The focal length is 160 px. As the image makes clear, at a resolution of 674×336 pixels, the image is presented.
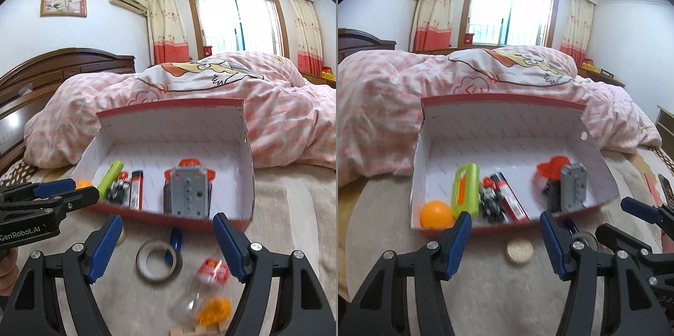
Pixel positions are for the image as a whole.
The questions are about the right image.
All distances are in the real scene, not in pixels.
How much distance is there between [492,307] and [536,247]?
0.093 meters

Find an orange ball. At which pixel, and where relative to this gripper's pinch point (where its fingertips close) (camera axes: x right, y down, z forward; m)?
[436, 214], offset (-0.074, 0.011, 0.025)

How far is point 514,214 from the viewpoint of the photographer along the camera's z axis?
7.69 inches

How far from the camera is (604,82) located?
6.088 feet

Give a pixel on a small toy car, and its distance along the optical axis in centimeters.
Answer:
[492,200], 18.6 centimeters

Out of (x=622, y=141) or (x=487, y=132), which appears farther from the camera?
(x=622, y=141)

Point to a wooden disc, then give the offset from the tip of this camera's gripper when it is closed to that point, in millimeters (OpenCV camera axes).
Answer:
(519, 251), offset (17, 55, 31)

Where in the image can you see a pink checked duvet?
(372, 108)

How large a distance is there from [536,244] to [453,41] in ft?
9.370

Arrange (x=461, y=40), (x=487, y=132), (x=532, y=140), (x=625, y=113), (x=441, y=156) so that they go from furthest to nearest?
(x=461, y=40), (x=625, y=113), (x=532, y=140), (x=487, y=132), (x=441, y=156)

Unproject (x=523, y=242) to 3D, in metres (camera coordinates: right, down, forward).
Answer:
(0.020, 0.087, 0.169)

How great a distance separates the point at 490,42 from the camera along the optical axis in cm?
216.6

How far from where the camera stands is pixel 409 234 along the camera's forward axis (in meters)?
0.163

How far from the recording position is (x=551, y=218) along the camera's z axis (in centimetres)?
10.5

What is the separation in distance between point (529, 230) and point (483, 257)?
0.232 feet

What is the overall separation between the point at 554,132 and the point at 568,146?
41 mm

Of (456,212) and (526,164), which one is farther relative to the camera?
(526,164)

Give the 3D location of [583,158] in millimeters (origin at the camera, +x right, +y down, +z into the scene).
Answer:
(149, -19, 276)

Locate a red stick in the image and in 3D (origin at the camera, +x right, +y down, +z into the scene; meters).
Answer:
[510,199], at (0.006, 0.041, 0.206)

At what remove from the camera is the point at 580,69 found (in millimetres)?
1969

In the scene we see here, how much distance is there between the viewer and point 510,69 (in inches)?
11.01

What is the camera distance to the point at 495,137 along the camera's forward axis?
0.923 feet

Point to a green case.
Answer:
[466, 190]
